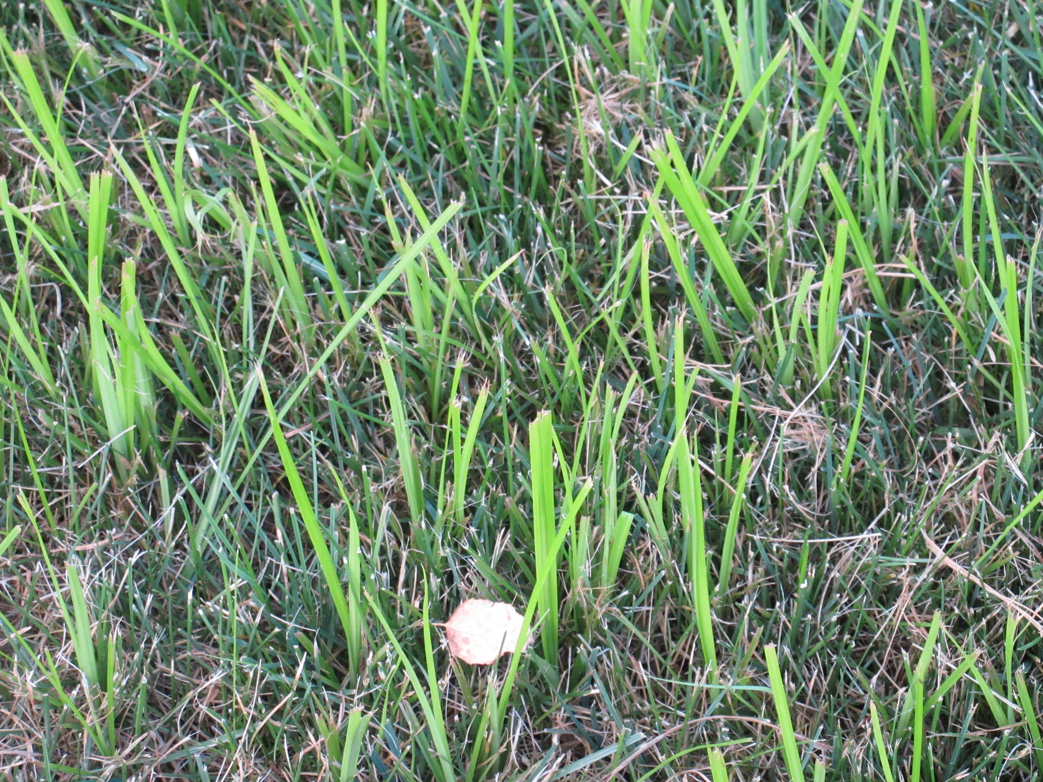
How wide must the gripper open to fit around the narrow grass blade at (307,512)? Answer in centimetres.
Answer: 0.6 cm.
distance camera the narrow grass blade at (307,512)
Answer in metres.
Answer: 0.635 m.
